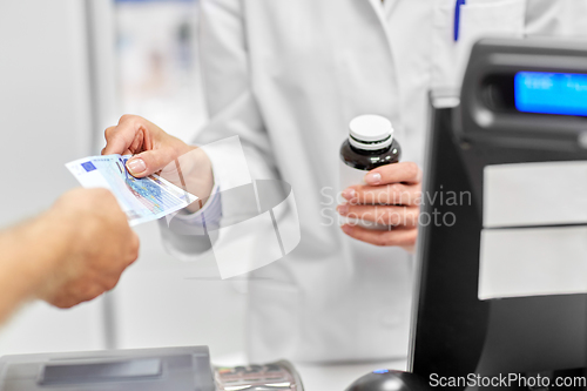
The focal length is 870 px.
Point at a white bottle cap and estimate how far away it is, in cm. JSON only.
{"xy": [370, 133], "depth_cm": 84.8}
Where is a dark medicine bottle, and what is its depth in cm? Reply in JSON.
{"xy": [366, 148], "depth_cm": 85.5}
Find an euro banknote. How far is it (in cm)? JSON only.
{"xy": [130, 188], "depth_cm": 78.7}
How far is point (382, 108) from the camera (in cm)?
112.8
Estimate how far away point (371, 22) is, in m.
1.11
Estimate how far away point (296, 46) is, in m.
1.12
